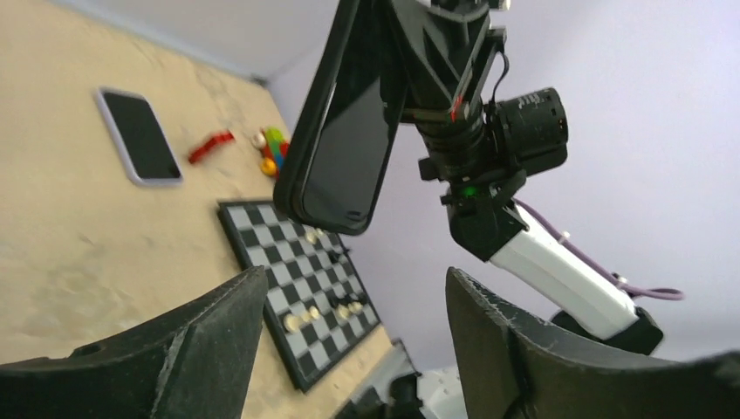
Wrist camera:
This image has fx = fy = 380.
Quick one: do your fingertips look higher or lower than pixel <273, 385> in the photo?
higher
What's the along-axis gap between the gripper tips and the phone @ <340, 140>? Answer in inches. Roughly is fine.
approx. 3 in
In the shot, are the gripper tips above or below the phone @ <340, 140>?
below
